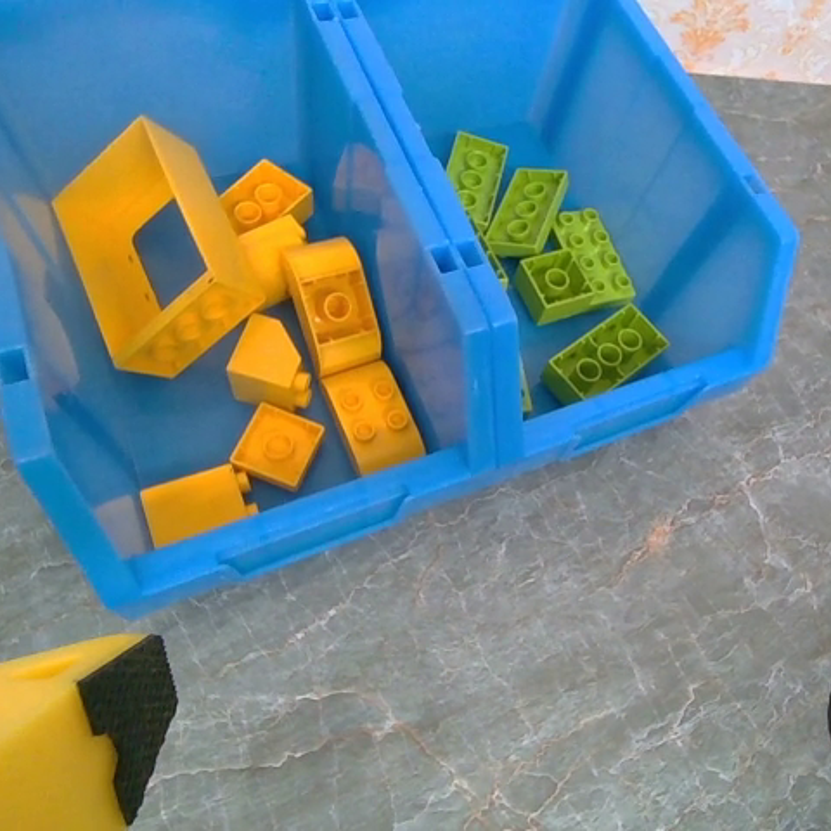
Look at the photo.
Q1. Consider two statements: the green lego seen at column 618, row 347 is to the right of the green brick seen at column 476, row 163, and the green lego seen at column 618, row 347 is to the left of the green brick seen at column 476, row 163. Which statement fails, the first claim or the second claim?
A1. The second claim

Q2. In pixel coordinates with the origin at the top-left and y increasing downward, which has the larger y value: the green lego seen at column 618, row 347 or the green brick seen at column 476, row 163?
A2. The green lego

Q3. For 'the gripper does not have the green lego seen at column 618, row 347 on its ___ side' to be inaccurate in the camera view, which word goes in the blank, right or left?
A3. Right

